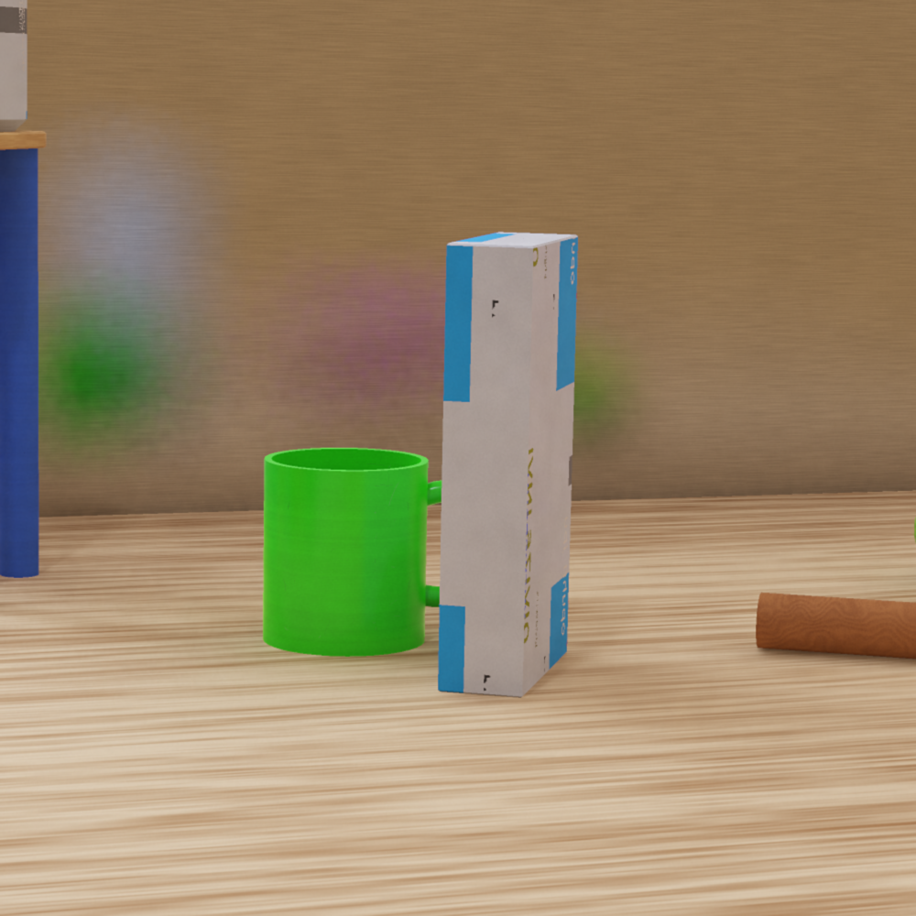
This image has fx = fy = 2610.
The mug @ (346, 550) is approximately 0.071 metres in width.
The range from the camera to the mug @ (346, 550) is 1.135 metres.
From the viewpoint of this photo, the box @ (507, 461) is 1.059 metres away.
